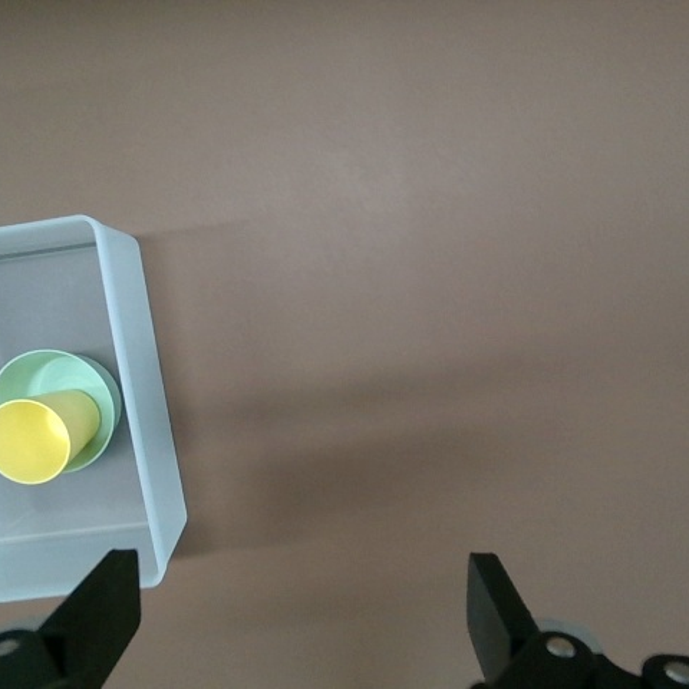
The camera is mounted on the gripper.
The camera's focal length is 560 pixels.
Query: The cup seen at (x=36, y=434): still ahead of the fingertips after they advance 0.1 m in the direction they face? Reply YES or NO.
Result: YES
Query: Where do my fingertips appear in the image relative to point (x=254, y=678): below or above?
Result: above
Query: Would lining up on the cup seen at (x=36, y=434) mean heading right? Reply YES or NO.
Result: NO
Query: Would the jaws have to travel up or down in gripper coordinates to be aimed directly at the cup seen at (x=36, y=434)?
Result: down
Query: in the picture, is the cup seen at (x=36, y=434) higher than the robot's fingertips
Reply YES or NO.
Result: YES
